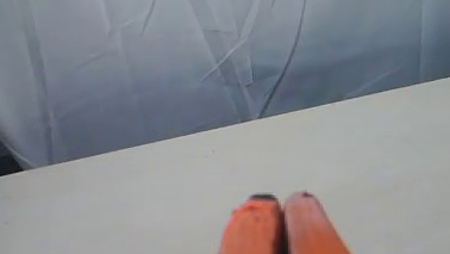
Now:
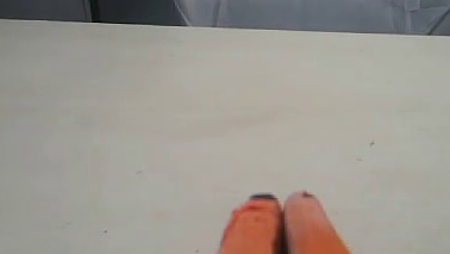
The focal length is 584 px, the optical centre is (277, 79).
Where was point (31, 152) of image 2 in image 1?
out of view
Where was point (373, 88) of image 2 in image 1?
[221, 208]
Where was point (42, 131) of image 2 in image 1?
out of view
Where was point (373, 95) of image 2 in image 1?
[222, 219]
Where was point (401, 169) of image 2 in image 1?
out of view
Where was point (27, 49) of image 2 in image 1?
out of view
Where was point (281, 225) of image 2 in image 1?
on the gripper
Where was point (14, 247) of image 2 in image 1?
out of view
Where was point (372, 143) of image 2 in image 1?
out of view
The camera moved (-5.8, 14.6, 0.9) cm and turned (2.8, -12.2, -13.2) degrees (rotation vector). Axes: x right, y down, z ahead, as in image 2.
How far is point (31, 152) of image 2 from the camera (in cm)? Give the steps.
In image 1: out of view, so can't triangulate
Depth ≈ 46.9 cm
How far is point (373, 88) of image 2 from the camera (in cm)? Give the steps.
In image 1: (221, 208)
Lens distortion: small
Without the rotation = (221, 208) rotated by (-2.8, 12.2, 13.2) degrees = (313, 236)
Parallax in y = 236 − 88 = 148 px
Pixels from centre = 236 − 79 = 157 px
Depth = (focal length × move down − pixels from centre × move ahead) ÷ parallax = (584 × 14.6 − 157 × 0.9) ÷ 148 = (8526.4 − 141.3) ÷ 148 = 8385.1 ÷ 148 = 56.7 cm
